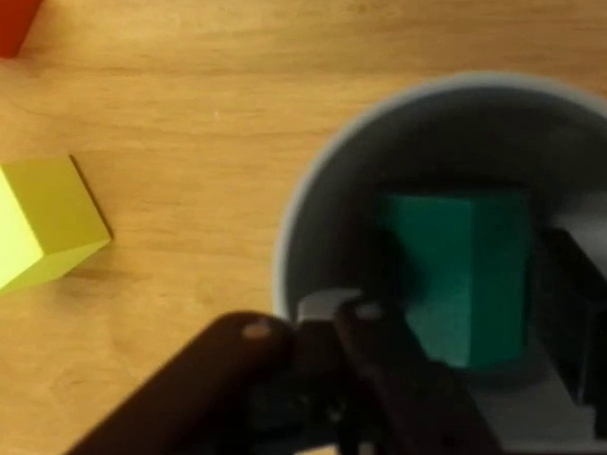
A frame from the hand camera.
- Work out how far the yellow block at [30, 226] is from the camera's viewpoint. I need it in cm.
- around 23.4cm
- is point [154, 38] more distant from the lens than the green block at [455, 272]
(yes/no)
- yes
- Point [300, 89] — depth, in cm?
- around 22.3cm
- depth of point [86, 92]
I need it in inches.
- around 10.1in
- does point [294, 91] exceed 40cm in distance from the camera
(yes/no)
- no
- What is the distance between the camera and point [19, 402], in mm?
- around 280mm
